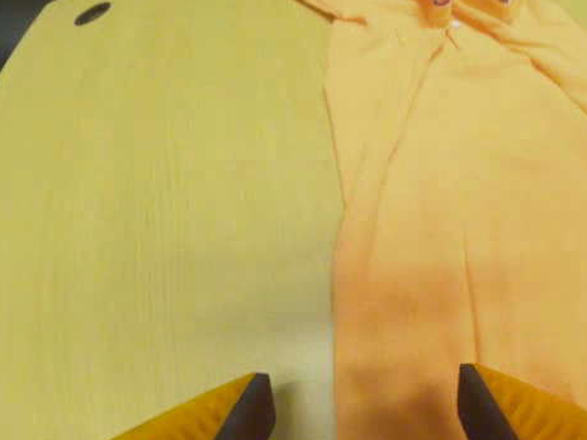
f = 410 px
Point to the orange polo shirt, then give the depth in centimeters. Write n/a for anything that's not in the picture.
[511, 203], 20 centimetres
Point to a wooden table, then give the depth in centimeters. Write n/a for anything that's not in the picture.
[141, 192], 25 centimetres
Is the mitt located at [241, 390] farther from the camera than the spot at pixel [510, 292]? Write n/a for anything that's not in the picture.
n/a
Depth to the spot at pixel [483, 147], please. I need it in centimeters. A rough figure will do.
Estimated at 23 centimetres.
